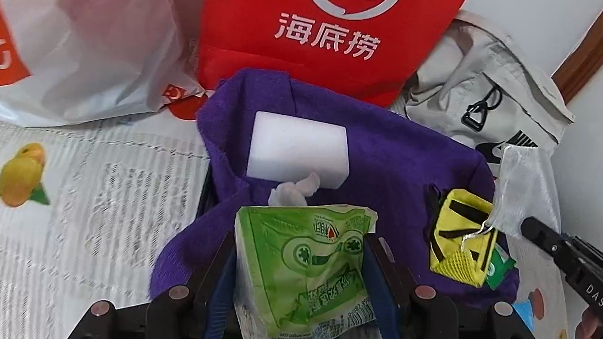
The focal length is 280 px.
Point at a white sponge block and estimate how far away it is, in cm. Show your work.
Location: (296, 151)
Endpoints: (250, 143), (348, 159)
Size in the image = √((348 − 250)² + (159 − 143)²) = 99 px
True size ≈ 8.0 cm
Depth = focal length × true size / size in the image = 280 × 8.0 / 99 = 22.6 cm
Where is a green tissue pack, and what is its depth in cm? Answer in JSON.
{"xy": [306, 270], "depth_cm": 10.3}
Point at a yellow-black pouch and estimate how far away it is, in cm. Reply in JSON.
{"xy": [459, 237], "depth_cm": 24.3}
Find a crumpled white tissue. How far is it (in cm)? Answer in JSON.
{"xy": [294, 189], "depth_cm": 20.1}
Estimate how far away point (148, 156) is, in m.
0.209
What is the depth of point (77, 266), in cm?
14.3
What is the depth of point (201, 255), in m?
0.149
